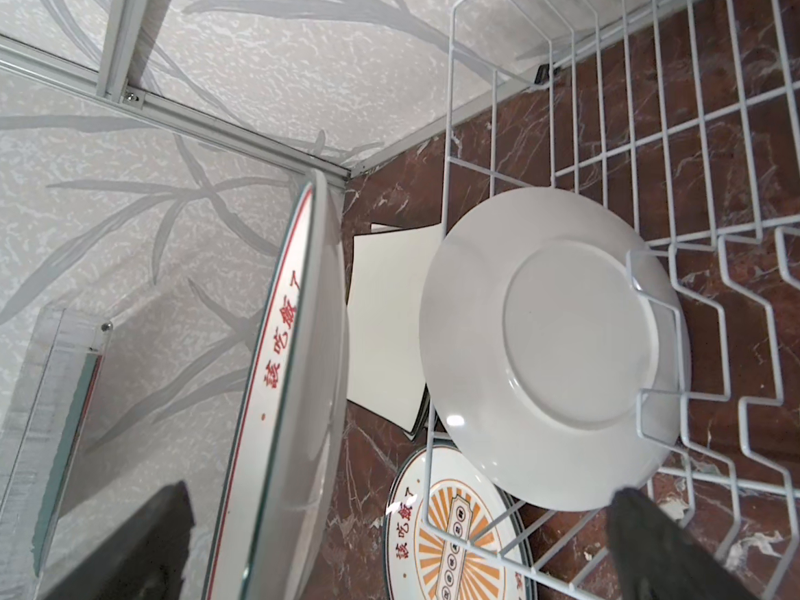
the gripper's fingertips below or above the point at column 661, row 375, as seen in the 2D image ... below
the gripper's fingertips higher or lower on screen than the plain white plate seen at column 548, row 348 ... lower
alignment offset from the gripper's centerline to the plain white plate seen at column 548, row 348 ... right by 10 centimeters; down by 9 centimeters
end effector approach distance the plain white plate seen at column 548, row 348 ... 16 centimeters
